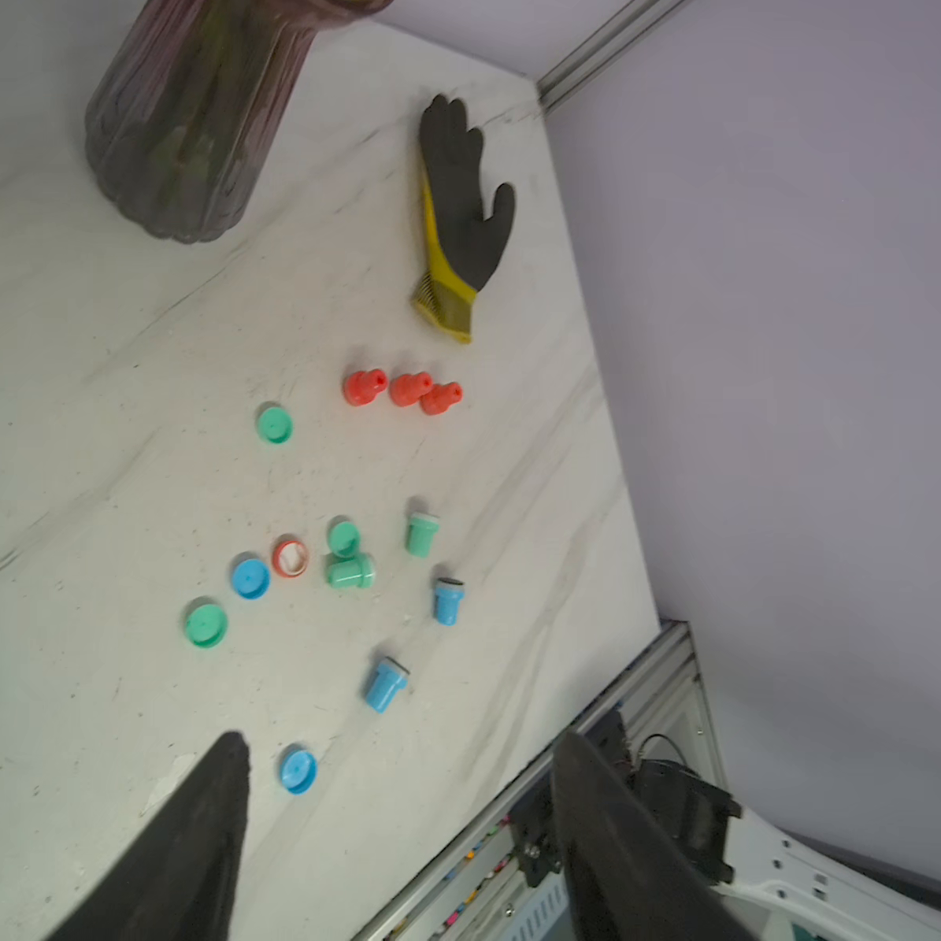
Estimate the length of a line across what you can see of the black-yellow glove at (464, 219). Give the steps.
Physical size ≈ 21.8 cm
Opposite edges: (459, 341), (469, 130)
Apparent size = √((469 − 459)² + (341 − 130)²) = 211 px
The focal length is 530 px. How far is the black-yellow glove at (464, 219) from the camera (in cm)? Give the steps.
Depth = focal length × physical size / apparent size = 530 × 21.8 / 211 = 54.8 cm
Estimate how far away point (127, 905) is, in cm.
6.0
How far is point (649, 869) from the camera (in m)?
0.064
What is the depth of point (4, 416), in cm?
30.1
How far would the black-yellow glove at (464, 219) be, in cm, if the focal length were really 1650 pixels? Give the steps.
Depth = focal length × physical size / apparent size = 1650 × 21.8 / 211 = 170.5 cm
